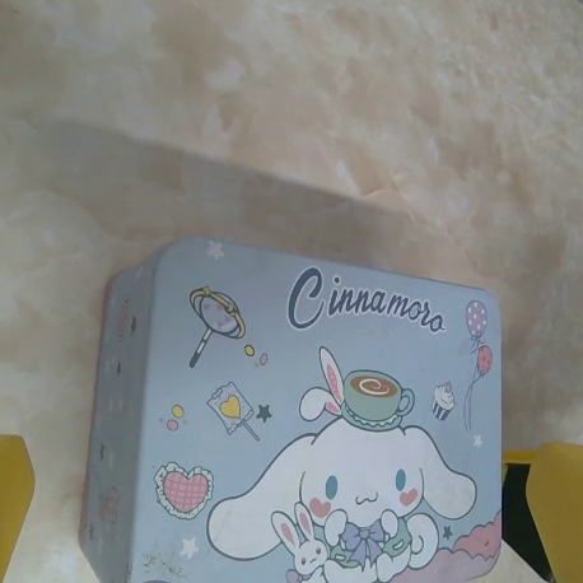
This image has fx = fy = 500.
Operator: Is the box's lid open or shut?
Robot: It's shut.
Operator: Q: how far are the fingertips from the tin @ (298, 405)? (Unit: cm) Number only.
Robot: 8
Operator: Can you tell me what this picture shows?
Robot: A light blue box decorated with a white long-eared cartoon character sits on a beige, marble-patterned surface, with yellow gripper parts at the edges of the view.
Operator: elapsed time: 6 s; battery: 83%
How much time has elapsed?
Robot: 6 seconds have elapsed.
